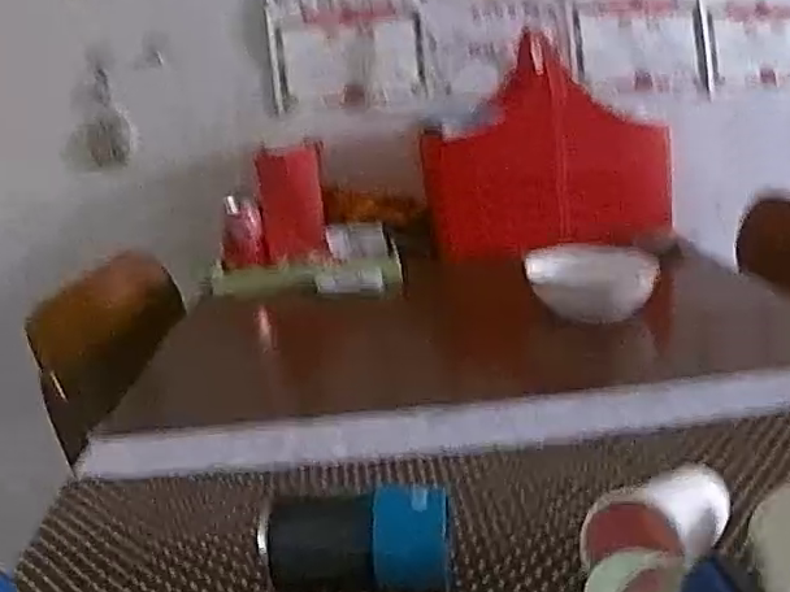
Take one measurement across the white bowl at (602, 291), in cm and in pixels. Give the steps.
Actual size ≈ 15.0 cm
Opposite edges: (530, 284), (654, 284)
Size in the image = 654 − 530 = 124 px
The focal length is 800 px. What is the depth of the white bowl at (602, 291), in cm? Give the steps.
Depth = focal length × actual size / size in the image = 800 × 15.0 / 124 = 96.8 cm
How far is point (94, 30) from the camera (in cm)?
136.4
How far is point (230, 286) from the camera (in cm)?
120.8
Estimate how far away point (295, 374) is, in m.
0.854
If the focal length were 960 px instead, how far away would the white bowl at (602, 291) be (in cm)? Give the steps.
Depth = focal length × actual size / size in the image = 960 × 15.0 / 124 = 116.1 cm
